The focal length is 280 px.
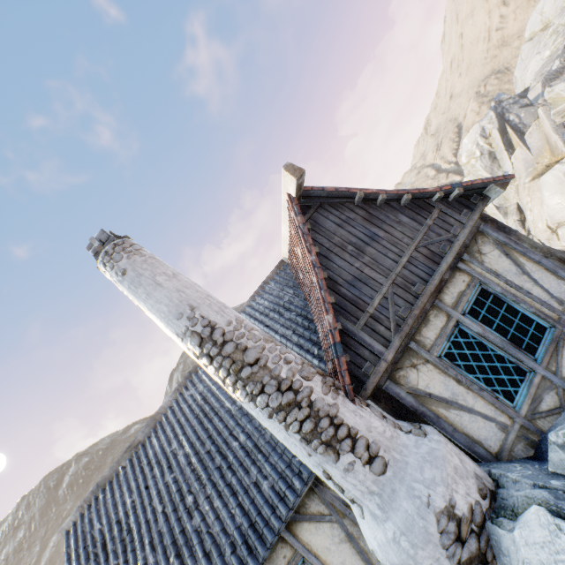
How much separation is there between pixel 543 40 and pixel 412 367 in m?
38.4

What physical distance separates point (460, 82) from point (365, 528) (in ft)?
227

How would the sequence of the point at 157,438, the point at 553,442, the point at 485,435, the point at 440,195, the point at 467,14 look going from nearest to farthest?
the point at 553,442 → the point at 485,435 → the point at 440,195 → the point at 157,438 → the point at 467,14

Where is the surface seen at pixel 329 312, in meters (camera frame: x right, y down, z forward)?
(0.71, 0.44, 4.23)

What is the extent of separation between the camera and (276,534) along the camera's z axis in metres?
3.91

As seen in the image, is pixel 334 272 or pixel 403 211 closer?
pixel 334 272

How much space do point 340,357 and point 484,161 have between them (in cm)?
3260

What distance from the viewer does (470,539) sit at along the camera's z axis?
3.00 m

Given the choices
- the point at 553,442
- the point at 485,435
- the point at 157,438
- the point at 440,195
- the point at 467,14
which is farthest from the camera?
the point at 467,14

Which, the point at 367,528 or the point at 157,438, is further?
the point at 157,438

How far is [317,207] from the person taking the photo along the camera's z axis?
5.13 metres

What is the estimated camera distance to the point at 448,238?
4.94 metres

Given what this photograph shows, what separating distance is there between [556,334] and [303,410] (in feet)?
14.2

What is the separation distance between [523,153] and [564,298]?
88.4ft

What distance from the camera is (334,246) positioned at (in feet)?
16.1

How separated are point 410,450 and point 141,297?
14.0 ft

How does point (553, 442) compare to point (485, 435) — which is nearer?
point (553, 442)

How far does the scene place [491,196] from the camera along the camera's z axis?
516 centimetres

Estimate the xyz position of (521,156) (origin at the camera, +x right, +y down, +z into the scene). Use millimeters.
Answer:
(20274, -10681, 23984)

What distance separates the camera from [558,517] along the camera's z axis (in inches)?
97.3

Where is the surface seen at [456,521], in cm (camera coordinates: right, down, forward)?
(189, 259, 306)

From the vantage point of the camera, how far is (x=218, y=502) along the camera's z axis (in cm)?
460

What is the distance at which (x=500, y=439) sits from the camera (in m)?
4.10
